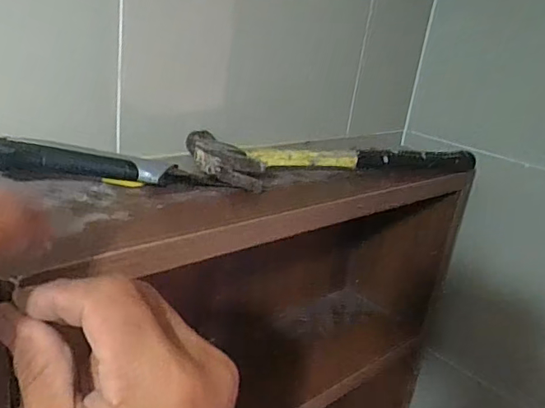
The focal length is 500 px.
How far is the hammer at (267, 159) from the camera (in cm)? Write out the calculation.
Edge pixels: (186, 146), (474, 168)
Real size parallel to the image plane ≈ 26.6 cm
Apparent size = √((474 - 186)² + (168 - 146)²) = 289 px
Depth = focal length · real size / apparent size = 500 · 26.6 / 289 = 46.0 cm
